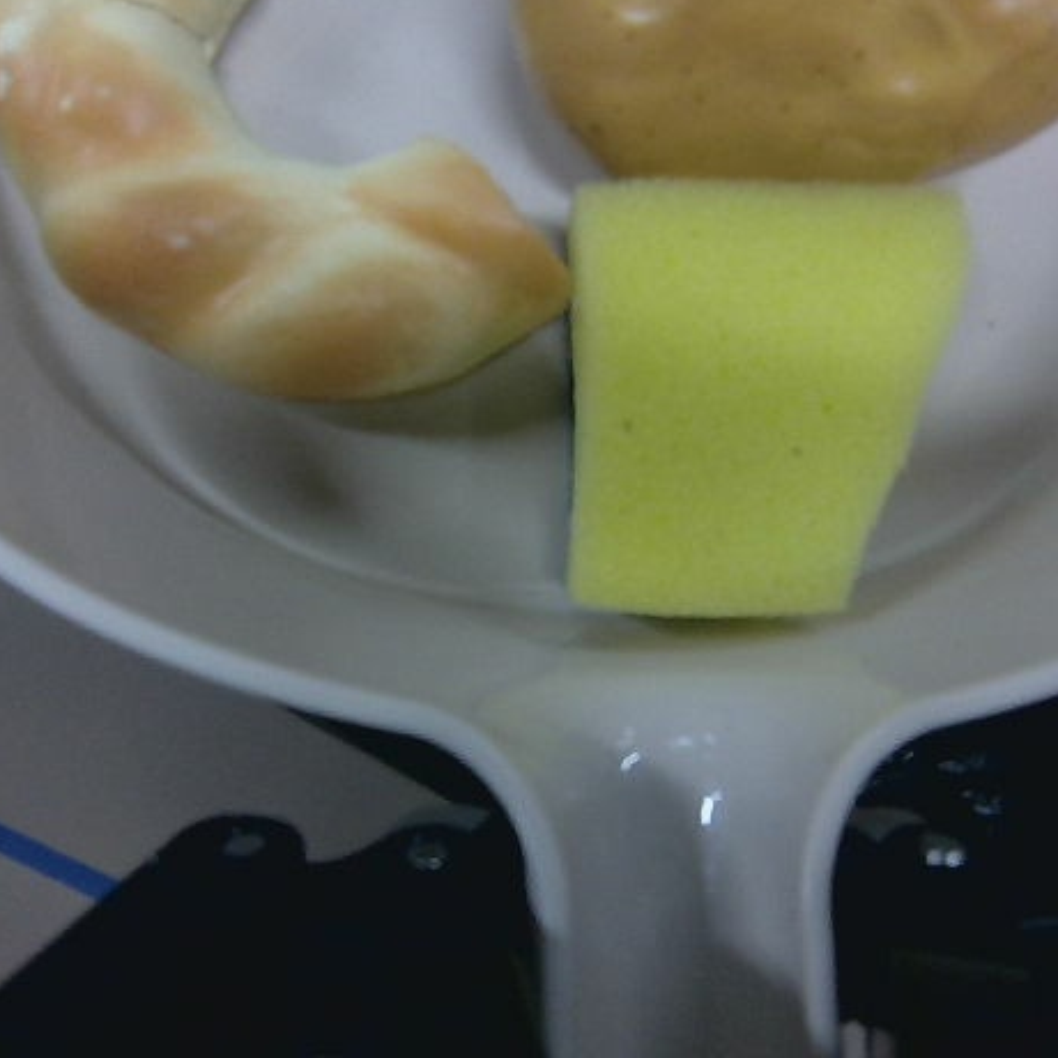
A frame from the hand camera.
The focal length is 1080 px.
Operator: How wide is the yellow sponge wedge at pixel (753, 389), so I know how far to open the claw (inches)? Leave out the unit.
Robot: 1.8
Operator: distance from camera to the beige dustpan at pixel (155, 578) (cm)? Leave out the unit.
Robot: 13.9
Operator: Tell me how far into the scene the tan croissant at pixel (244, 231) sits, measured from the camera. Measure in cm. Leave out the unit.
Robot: 14.4
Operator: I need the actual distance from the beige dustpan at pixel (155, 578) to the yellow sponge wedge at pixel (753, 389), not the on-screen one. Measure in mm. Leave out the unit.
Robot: 81
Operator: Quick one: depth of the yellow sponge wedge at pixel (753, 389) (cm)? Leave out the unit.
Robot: 14.2
